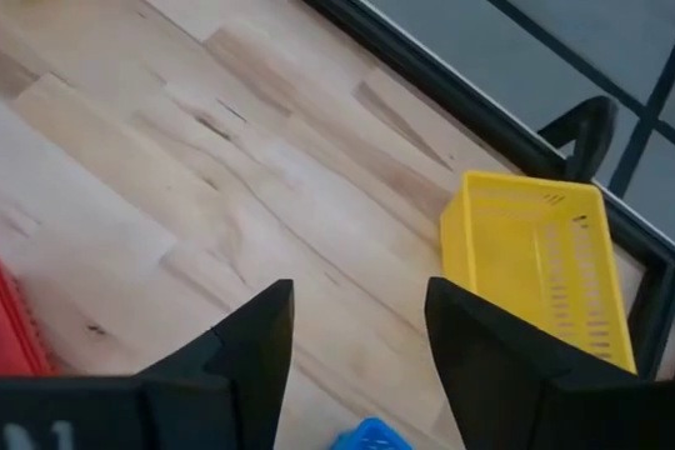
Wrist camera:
In the tool frame, the up-or-down offset from the tool line to the black frame rail @ (489, 123) is 1.6 cm up.
The side of the gripper that the yellow basket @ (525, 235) is on is the right.
The lateral correction needed for the black frame rail @ (489, 123) is to the right.
Relative to the camera, the yellow basket sits at a depth of 33.5 cm.
